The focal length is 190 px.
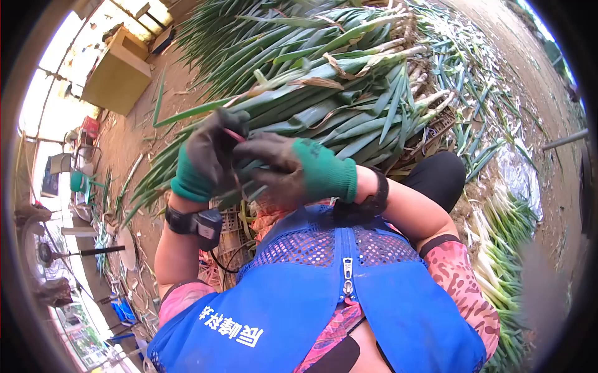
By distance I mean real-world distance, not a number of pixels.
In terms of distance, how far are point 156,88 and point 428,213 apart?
1.89 m

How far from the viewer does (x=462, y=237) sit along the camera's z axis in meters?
0.58

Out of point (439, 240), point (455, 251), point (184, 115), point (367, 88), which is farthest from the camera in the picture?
point (367, 88)

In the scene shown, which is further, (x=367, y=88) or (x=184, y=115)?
(x=367, y=88)

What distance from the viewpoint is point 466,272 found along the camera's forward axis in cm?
16.5

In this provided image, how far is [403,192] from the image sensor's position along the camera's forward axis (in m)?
0.26

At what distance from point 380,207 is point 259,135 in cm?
20.5

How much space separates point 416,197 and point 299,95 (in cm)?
27.2

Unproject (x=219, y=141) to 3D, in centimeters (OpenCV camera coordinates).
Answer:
(-13.8, -8.3, 29.0)

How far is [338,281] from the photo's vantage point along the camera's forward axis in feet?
0.58

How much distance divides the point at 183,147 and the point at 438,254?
38.8 centimetres

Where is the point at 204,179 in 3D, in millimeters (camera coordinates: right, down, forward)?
(-137, -17, 242)

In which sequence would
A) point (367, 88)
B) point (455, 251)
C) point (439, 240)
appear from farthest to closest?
point (367, 88)
point (439, 240)
point (455, 251)

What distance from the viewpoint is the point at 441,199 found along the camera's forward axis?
13.00 inches

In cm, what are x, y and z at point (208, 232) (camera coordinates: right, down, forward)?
(-13.5, 5.9, 24.6)

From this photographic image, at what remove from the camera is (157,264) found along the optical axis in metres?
0.24

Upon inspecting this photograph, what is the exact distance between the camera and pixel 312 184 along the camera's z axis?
0.23 m

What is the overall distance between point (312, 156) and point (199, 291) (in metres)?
0.24

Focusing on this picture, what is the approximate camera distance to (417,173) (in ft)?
1.54

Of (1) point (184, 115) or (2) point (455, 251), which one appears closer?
(2) point (455, 251)

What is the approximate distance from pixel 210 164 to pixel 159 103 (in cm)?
24.9

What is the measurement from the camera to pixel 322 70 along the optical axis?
0.33 meters
